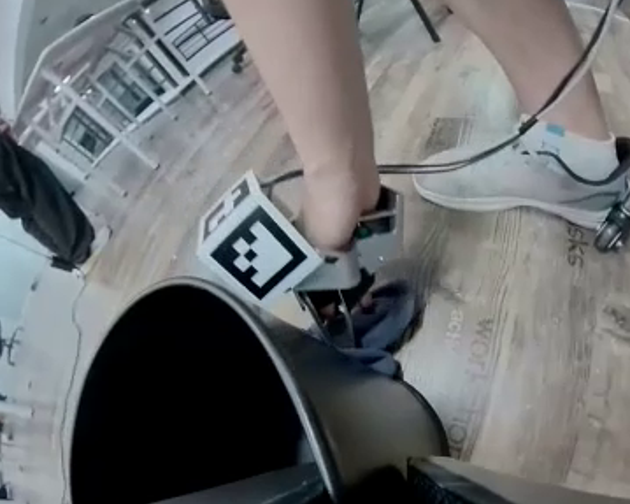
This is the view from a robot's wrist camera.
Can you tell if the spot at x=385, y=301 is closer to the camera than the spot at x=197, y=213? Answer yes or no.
yes
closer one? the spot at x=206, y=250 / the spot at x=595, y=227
the spot at x=206, y=250
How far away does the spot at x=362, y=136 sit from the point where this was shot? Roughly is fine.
roughly 9 inches
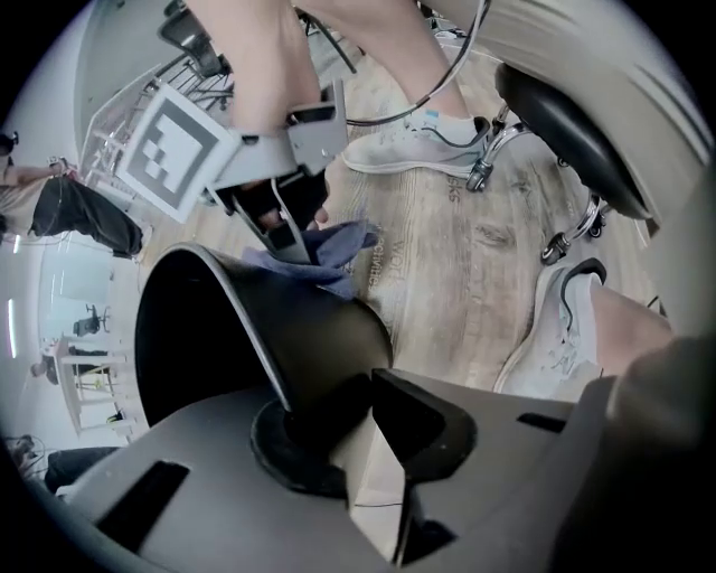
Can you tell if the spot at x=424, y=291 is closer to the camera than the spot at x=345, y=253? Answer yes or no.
no
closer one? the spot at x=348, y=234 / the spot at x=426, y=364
the spot at x=348, y=234
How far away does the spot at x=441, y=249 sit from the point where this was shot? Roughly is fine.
roughly 11 inches
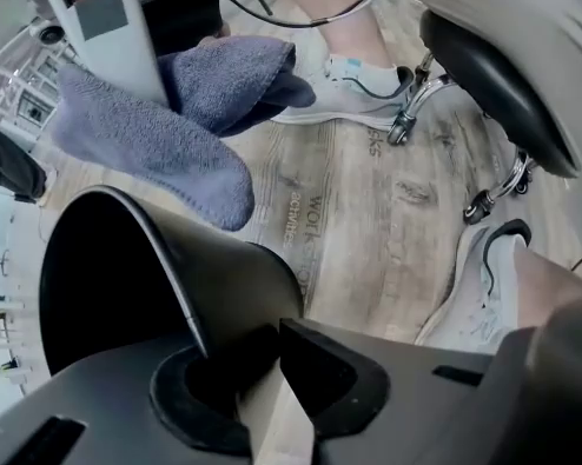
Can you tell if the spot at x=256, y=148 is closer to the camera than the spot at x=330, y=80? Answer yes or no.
no
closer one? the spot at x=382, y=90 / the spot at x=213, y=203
the spot at x=213, y=203
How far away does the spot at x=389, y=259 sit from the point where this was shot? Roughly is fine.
roughly 11 inches
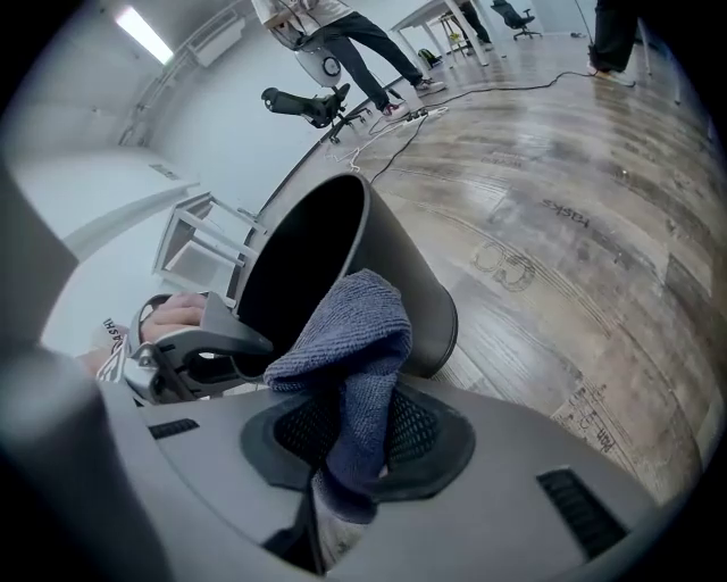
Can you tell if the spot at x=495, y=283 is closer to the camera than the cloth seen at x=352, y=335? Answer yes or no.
no
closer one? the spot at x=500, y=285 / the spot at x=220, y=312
the spot at x=220, y=312
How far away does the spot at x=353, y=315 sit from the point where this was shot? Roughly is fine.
roughly 3 inches
